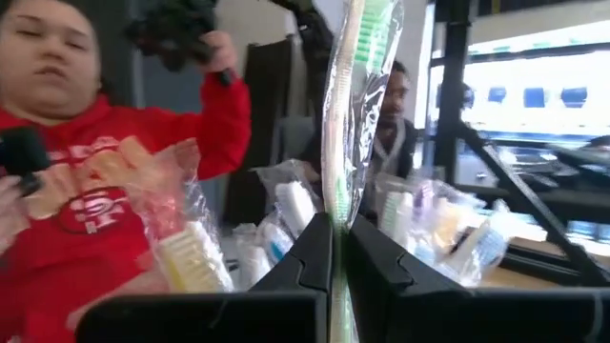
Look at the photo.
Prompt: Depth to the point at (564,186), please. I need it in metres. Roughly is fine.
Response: 0.76 metres.

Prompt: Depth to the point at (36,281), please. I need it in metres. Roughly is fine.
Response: 0.42 metres.

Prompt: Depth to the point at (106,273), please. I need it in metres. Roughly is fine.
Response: 0.45 metres.

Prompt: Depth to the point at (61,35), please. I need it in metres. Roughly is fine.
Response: 0.47 metres.

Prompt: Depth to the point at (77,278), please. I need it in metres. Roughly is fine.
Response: 0.43 metres.

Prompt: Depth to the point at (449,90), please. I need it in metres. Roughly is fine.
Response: 0.52 metres.

